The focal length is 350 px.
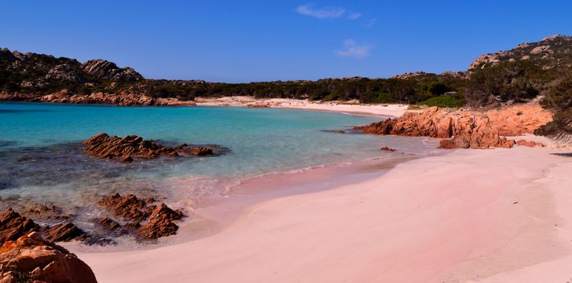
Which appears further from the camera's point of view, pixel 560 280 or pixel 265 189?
pixel 265 189

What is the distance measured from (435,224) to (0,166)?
1415 cm

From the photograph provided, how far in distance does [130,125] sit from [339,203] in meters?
26.3

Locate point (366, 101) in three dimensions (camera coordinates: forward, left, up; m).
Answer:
(53.97, -12.37, 6.10)

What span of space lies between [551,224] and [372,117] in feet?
105

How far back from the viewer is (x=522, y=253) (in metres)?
4.86

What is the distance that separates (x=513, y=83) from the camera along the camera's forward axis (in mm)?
26562

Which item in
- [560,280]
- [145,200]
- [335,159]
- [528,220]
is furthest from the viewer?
[335,159]

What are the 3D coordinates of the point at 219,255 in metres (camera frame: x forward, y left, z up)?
(5.49, 1.04, -1.79)

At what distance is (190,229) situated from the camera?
6859 millimetres

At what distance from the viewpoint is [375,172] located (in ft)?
38.0

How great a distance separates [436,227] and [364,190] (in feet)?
9.39

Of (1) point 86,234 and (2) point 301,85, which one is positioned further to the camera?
(2) point 301,85

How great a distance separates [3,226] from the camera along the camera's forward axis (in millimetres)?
6590

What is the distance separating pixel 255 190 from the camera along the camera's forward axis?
31.3 feet

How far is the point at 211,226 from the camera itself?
7012 millimetres

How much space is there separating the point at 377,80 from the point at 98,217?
6873 cm

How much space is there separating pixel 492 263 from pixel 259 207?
475 centimetres

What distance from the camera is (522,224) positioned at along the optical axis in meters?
5.96

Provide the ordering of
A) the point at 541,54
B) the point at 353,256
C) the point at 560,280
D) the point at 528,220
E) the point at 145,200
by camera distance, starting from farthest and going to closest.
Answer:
the point at 541,54
the point at 145,200
the point at 528,220
the point at 353,256
the point at 560,280

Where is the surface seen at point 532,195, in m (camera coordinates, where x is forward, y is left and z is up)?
(7.48, -5.25, -1.15)

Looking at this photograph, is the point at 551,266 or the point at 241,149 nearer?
the point at 551,266

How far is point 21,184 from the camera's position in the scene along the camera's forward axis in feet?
32.8
